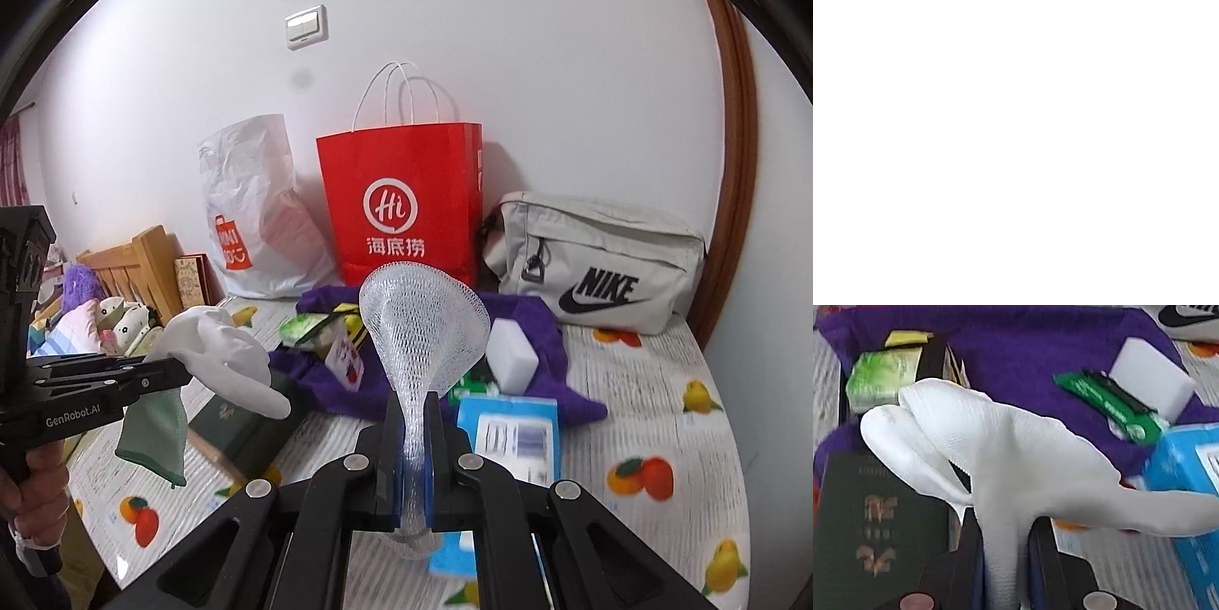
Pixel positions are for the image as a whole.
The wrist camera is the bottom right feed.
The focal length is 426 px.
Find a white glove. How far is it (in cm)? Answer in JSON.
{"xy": [1011, 457], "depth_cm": 12.3}
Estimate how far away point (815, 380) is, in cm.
37.6
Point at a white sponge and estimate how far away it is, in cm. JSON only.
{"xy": [1153, 374], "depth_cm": 38.9}
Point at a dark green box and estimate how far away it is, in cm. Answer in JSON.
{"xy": [872, 534], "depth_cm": 21.7}
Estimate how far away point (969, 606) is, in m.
0.077
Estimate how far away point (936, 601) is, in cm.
7.6
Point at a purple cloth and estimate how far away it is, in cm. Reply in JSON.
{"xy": [1031, 346], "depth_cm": 45.9}
